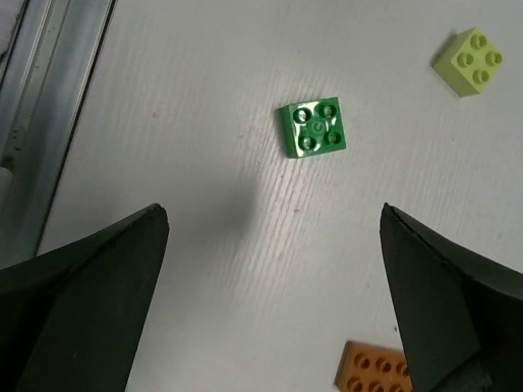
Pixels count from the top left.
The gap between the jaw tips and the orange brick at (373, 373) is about 17.3 cm.
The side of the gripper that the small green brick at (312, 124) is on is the right.
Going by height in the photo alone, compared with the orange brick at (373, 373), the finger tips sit higher.
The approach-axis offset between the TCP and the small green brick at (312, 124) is 8.7 cm.
